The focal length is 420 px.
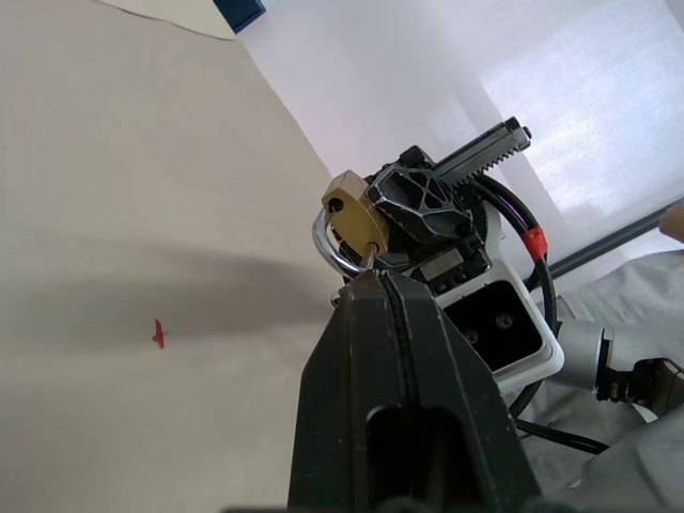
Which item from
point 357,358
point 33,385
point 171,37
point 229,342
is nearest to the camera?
point 357,358

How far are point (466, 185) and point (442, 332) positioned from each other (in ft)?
0.420

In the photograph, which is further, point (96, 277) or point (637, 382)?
point (637, 382)

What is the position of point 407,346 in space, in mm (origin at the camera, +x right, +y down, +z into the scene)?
(10, 14, 67)

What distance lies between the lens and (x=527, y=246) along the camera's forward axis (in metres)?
0.189

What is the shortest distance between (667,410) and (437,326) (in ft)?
1.098

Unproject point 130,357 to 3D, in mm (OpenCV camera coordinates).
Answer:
(-96, 45, 190)

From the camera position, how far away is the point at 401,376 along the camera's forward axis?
63 mm

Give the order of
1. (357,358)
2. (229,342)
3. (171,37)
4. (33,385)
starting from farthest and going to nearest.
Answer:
(171,37) > (229,342) > (33,385) > (357,358)

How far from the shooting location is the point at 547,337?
0.168m

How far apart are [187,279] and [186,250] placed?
24 millimetres

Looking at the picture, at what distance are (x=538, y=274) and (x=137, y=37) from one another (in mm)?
388

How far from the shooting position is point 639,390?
31.4 centimetres

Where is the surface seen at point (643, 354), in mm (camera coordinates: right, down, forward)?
(233, 74, 322)

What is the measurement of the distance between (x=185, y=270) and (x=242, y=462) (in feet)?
0.373

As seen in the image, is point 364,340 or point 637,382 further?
point 637,382

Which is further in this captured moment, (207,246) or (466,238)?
(207,246)

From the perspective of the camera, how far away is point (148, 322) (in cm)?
20.9

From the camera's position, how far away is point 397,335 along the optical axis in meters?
0.069

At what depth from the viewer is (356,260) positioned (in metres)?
0.158

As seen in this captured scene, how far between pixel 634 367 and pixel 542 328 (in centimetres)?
21.2

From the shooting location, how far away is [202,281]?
26.5 centimetres

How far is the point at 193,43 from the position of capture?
0.504 m
